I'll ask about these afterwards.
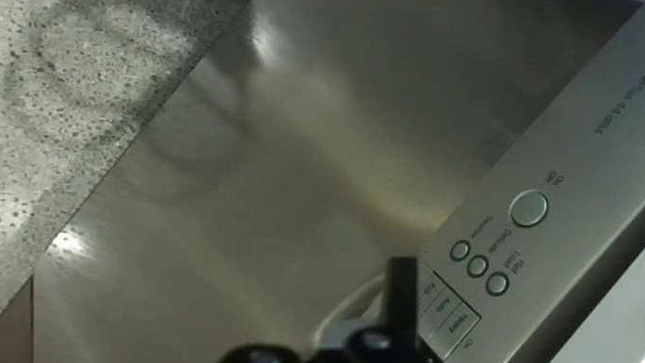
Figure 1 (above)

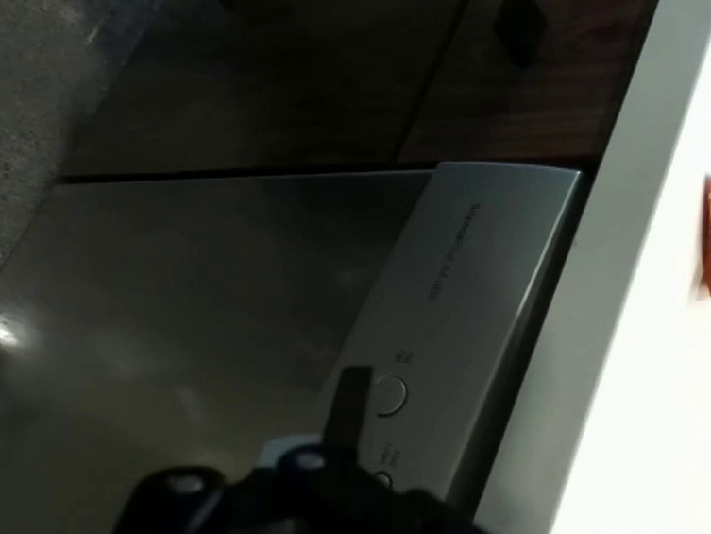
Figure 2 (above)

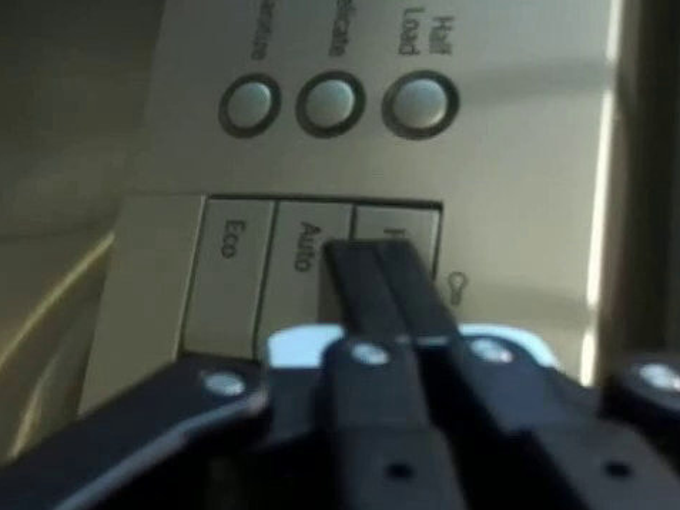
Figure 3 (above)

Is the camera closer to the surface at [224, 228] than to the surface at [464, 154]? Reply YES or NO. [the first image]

NO

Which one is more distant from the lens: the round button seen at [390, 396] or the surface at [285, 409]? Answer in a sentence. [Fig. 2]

The surface at [285, 409] is the more distant one.

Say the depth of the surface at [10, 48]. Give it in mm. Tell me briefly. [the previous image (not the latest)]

Approximately 927 mm.

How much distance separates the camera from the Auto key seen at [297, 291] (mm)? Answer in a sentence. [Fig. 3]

It's about 186 mm away.

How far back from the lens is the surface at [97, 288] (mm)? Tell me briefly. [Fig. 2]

Around 690 mm.

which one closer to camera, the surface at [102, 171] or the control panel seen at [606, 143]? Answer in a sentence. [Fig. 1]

That would be the control panel seen at [606, 143].

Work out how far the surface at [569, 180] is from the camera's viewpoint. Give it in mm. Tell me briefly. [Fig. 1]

351 mm.

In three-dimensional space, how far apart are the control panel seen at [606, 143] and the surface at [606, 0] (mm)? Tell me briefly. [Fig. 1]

Approximately 126 mm.

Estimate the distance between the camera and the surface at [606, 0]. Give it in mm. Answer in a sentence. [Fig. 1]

The surface at [606, 0] sits about 424 mm away.

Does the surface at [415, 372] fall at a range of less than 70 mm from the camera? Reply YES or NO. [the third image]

NO

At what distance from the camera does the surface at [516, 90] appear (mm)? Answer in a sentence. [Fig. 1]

It's 450 mm away.

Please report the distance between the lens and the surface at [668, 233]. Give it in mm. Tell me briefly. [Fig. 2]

Looks like 323 mm.

